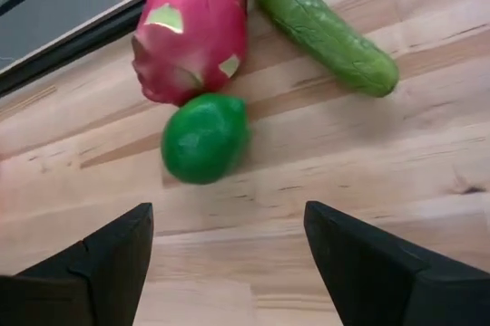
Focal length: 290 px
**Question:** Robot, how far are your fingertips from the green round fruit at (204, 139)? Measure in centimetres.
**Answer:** 11.7 centimetres

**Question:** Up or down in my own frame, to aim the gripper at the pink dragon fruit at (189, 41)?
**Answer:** up

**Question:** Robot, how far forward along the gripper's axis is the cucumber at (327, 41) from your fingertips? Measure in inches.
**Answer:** 5.5 inches

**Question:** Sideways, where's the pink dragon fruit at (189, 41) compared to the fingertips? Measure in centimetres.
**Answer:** 2.3 centimetres to the left

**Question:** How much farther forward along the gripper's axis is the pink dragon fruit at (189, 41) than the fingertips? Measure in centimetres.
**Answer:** 14.0 centimetres

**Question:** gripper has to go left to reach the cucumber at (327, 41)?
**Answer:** nope

